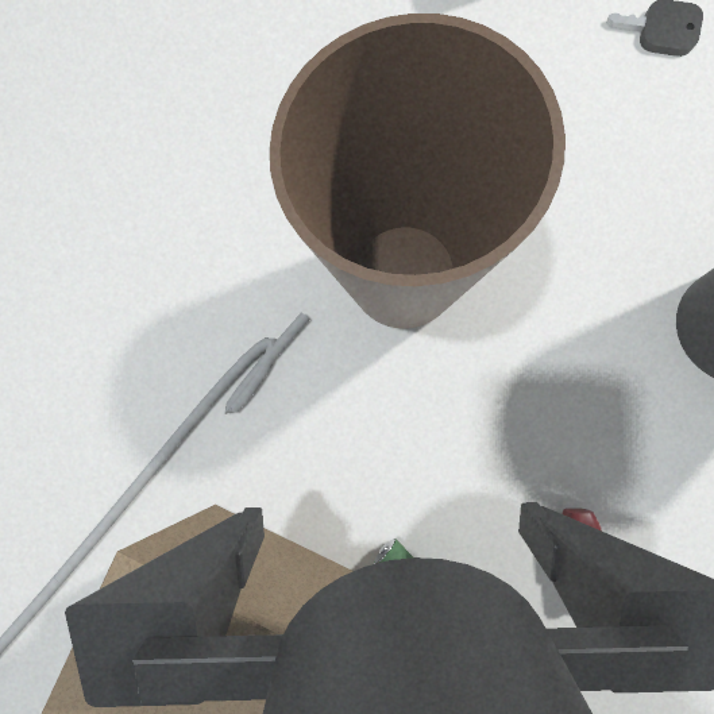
Side of the cup at pixel (416, 159) with respect to the end effector: left or right?
=> That's right.
How far is the key at pixel (664, 26) laterally from where the fingertips are?
=> 5.7 in right or so.
What's the distance to the key at pixel (664, 26) from the camera position?
=> About 7.4 in from the camera.
Relative to the gripper, where exactly is the surface at (332, 199): left/right, above/below, ahead/behind?
=> 0.8 in left, 4.4 in up and 1.4 in forward in the hand's frame.
Please find the distance between the surface at (374, 190) and the gripper's fingertips.
=> 5.2 in.
